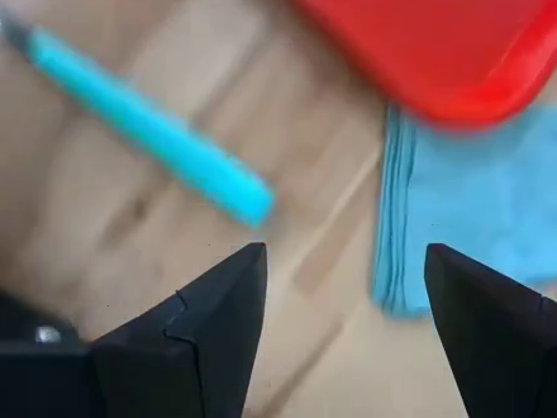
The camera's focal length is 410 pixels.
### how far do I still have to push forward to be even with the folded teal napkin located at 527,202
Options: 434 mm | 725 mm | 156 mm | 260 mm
156 mm

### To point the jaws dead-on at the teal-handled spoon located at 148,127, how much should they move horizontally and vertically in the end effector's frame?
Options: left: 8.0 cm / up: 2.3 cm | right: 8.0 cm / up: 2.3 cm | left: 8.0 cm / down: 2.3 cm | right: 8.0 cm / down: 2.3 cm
left: 8.0 cm / up: 2.3 cm

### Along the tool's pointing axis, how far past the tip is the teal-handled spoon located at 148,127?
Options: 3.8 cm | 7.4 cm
7.4 cm

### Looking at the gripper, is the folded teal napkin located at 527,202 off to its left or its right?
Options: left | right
right

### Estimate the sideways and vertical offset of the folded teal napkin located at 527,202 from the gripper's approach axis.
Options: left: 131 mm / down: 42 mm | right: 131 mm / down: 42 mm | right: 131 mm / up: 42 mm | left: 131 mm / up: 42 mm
right: 131 mm / down: 42 mm

